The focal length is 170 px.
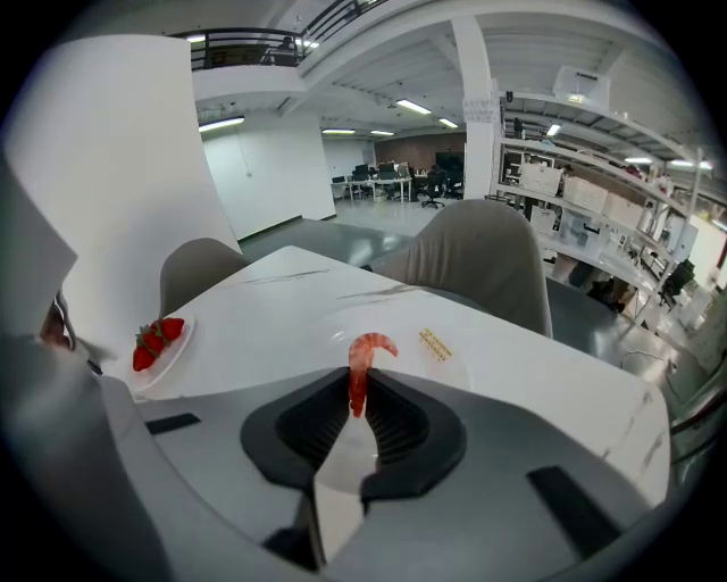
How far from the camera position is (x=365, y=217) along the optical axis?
396.6 centimetres

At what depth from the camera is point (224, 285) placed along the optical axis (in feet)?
0.94

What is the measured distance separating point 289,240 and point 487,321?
10.249ft

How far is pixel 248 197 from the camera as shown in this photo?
285.8cm

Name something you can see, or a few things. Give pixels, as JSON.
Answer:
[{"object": "shrimp", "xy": [361, 362]}, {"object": "small yellow strip", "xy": [435, 343]}]

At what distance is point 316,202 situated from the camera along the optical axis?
396.7 cm

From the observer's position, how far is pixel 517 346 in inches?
4.92

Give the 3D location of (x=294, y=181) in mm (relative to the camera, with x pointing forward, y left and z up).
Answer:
(3369, 1524, 2405)

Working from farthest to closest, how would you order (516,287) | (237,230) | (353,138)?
(353,138) → (237,230) → (516,287)

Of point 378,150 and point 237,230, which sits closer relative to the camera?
point 237,230

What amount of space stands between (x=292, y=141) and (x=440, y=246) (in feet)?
14.08

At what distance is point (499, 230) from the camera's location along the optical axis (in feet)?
1.02

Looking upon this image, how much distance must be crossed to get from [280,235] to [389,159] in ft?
15.59

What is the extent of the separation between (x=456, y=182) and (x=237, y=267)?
6.39 metres

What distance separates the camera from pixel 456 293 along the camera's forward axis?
0.47m

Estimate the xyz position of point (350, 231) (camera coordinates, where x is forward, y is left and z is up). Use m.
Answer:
(2.804, 0.197, 0.949)

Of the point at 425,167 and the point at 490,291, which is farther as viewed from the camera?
the point at 425,167

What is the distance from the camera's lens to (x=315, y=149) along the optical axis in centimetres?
331.6
